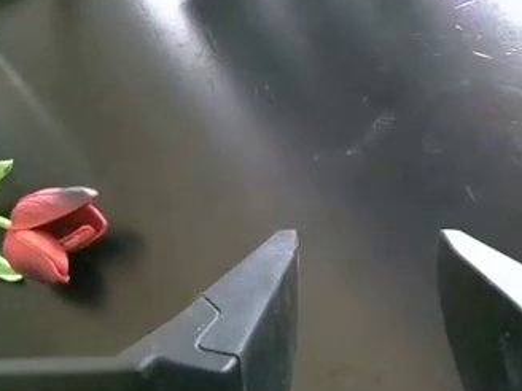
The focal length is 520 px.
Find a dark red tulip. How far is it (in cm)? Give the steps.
Location: (59, 224)
Opposite edges: (55, 188), (55, 282)
Size in pixels = 282 - 188 = 94 px
Physical size: about 4.6 cm
Distance from the camera = focal length * physical size / size in pixels = 520 * 4.6 / 94 = 25.4 cm
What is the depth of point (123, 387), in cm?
3.4
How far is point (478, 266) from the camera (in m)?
0.086
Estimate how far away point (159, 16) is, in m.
0.406
